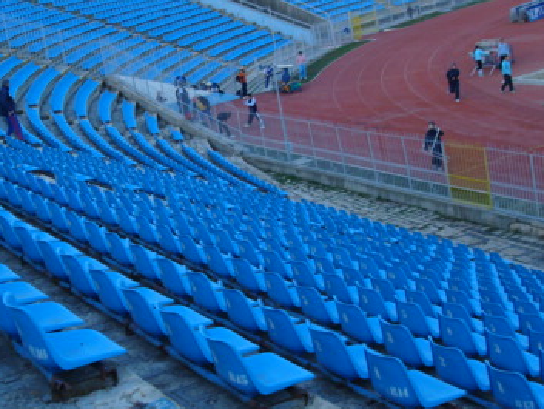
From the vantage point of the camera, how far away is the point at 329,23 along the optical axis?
4241 cm

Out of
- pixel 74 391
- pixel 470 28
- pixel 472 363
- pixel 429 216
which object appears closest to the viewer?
pixel 74 391

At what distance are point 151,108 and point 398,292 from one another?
770 inches

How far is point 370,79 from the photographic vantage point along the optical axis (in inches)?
1337

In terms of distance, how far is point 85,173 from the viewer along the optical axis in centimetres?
1629

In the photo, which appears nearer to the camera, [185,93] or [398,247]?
[398,247]

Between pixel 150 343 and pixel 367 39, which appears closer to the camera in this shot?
pixel 150 343

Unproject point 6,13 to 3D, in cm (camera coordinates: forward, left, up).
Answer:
(3557, 1119, 806)

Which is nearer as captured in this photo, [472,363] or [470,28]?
[472,363]

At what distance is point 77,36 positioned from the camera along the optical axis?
34.6 metres

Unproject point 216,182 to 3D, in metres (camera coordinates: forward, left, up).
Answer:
(19.08, 1.22, 0.48)

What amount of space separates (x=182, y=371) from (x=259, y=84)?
94.3 feet

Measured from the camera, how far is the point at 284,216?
14.8m

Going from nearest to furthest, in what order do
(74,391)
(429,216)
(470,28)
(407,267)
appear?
(74,391)
(407,267)
(429,216)
(470,28)

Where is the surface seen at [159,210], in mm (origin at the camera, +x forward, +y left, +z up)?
(13022, 1693, -93)

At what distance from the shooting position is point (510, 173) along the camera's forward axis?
57.3 feet

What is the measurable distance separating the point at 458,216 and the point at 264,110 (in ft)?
45.6

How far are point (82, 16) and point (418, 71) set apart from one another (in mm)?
14796

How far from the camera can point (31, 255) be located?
32.2 feet

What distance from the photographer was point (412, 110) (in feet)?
91.8

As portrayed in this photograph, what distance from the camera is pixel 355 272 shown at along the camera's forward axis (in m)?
10.9

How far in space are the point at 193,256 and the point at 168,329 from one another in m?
3.97

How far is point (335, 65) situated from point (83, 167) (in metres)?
22.6
